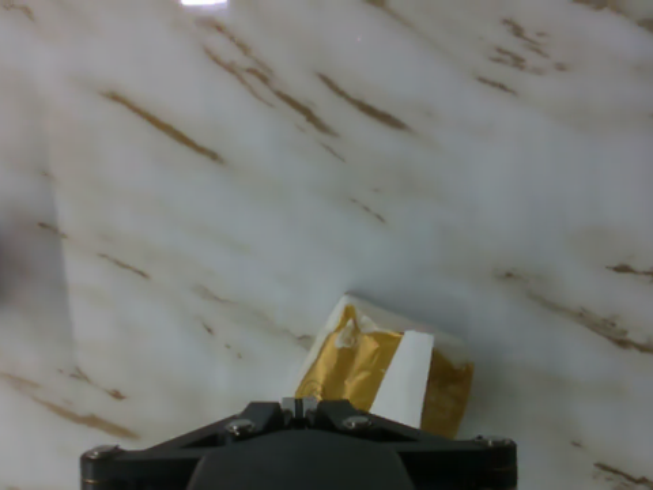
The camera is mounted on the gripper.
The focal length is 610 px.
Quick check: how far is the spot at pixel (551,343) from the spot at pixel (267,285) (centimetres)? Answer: about 19.4 centimetres
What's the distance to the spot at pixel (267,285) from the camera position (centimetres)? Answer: about 41.2 centimetres
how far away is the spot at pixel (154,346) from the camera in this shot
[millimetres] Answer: about 414 millimetres
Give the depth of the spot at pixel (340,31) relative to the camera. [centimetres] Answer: about 40.1 centimetres
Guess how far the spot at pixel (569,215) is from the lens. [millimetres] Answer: about 411 millimetres
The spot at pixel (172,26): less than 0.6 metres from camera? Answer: yes
